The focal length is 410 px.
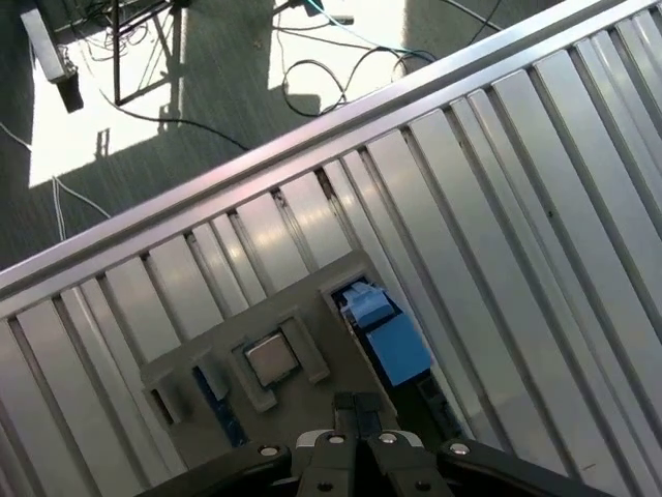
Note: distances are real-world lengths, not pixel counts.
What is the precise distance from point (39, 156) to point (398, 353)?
1.352 m

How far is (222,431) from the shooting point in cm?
30.1

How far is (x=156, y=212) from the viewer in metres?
0.336

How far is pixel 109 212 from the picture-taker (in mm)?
1167

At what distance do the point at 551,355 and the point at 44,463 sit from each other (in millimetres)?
425

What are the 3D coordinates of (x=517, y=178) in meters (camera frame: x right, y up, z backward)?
(0.160, 0.063, -0.345)

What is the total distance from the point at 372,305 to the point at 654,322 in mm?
306

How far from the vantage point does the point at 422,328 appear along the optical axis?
339 millimetres

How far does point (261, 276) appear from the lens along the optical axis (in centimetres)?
33.9

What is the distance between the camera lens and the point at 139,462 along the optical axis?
1.086 ft

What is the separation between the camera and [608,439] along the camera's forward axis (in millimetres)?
339

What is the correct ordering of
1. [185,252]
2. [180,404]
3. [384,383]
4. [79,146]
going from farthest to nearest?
[79,146] → [185,252] → [180,404] → [384,383]

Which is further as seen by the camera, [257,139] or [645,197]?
[257,139]

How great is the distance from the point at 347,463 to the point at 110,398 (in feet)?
0.995

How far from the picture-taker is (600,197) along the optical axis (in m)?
0.345

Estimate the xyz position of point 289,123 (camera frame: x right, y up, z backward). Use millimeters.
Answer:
(-114, 374, -1186)

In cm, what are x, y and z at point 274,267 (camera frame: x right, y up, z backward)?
(-4.4, -1.2, -33.9)

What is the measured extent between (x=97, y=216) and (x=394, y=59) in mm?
974

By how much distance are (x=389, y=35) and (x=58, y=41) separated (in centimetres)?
96.0

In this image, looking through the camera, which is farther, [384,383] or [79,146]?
[79,146]

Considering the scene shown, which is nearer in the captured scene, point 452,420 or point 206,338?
point 452,420

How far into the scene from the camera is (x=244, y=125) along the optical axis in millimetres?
1182

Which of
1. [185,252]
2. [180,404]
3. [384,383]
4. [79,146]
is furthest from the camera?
[79,146]
